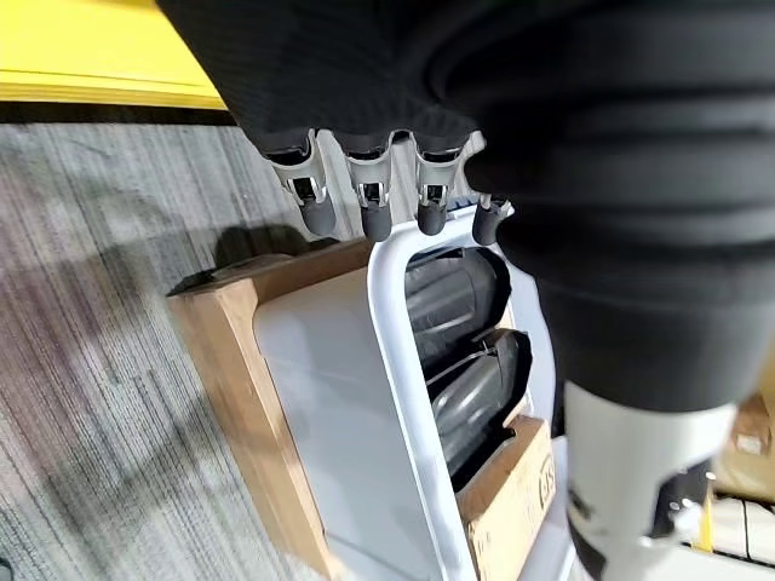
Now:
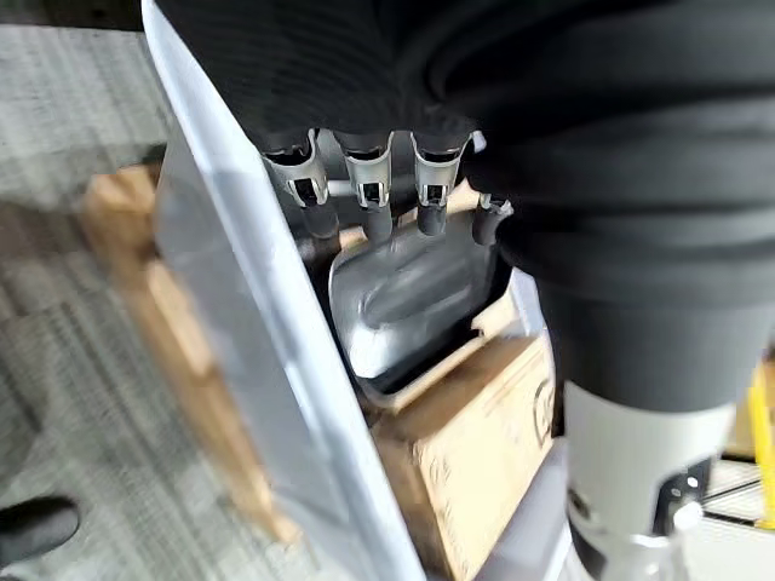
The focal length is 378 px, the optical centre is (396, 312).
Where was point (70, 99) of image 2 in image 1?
[164, 190]
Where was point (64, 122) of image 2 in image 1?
[158, 211]
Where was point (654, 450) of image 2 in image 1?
on the gripper
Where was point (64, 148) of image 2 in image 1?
[158, 234]
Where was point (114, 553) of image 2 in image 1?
out of view
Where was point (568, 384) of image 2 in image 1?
on the gripper
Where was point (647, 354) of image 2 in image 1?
on the gripper
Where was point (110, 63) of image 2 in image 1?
[196, 155]
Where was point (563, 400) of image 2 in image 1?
on the gripper
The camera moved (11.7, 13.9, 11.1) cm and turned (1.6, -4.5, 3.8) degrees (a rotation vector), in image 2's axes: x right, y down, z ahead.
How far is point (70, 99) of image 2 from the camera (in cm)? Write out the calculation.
Match in image 1: (164, 190)
Lens distortion: small
Corrected for the turn = (164, 190) rotated by (-1.6, 4.5, -3.8) degrees = (198, 220)
Shift in x = 198 - 70 = 128 px
Pixels from centre = 198 - 396 = -198 px
Depth = (focal length · move right - pixels from centre · move ahead) / shift = (378 · 11.7 - (-198) · 11.1) / 128 = (4422.6 - (-2197.8)) / 128 = 6620.4 / 128 = 51.7 cm
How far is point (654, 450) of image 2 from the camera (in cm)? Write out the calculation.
Match in image 1: it moves with the camera, so can't triangulate
Estimated depth ≈ 6.1 cm
